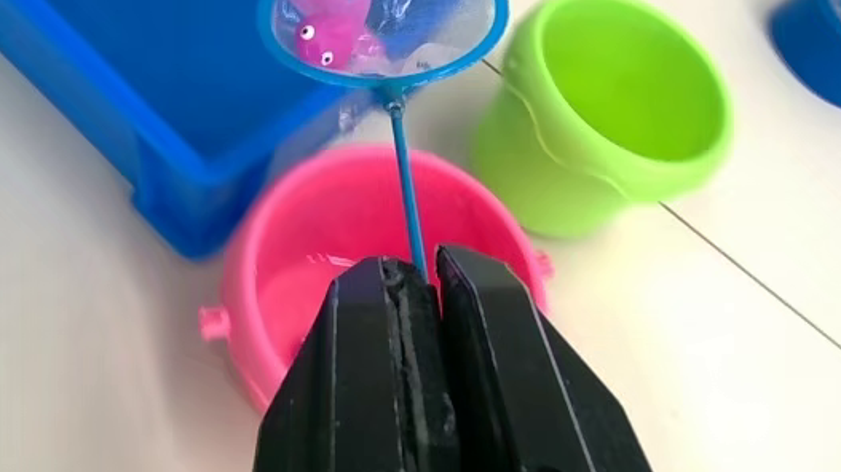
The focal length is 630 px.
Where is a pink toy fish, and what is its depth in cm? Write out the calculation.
Pixel: (332, 35)
Edge pixels: (301, 23), (368, 9)
Span in pixels = sqrt((368 - 301)^2 + (23 - 9)^2) = 68 px
Real span: about 2.1 cm
Depth = focal length * real span / span in pixels = 630 * 2.1 / 68 = 19.5 cm
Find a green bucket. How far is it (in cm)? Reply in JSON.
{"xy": [580, 121], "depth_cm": 27.6}
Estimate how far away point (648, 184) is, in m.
0.285
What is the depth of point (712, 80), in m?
0.319
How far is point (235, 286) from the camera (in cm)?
22.9
